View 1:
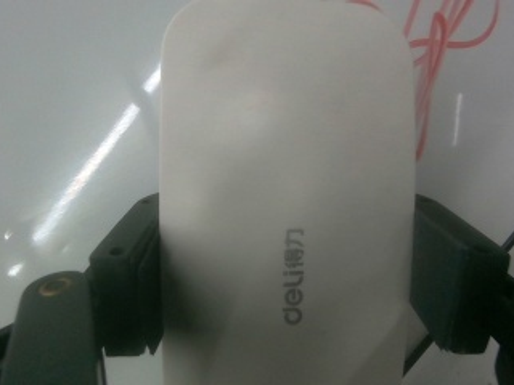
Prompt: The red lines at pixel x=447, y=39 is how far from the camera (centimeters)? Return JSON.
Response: {"estimate_cm": 11.3}

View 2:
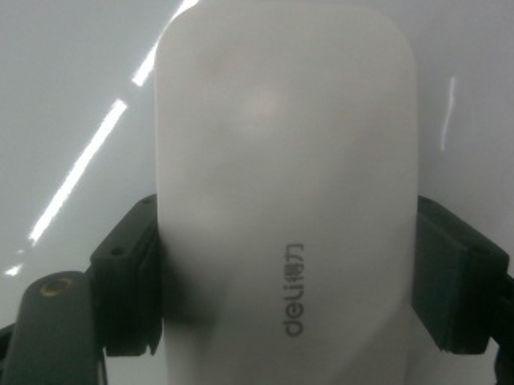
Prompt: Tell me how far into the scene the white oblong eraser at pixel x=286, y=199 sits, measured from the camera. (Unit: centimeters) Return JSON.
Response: {"estimate_cm": 7.8}

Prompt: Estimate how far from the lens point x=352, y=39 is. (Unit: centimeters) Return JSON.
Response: {"estimate_cm": 7.7}

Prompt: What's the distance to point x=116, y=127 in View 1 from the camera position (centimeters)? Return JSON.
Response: {"estimate_cm": 13.4}

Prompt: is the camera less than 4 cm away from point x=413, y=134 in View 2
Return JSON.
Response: {"estimate": false}

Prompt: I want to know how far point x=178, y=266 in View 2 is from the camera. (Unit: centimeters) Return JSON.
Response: {"estimate_cm": 8.0}

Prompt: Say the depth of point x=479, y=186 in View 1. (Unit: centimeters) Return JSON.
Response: {"estimate_cm": 11.9}

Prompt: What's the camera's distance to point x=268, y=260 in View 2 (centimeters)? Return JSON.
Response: {"estimate_cm": 7.9}

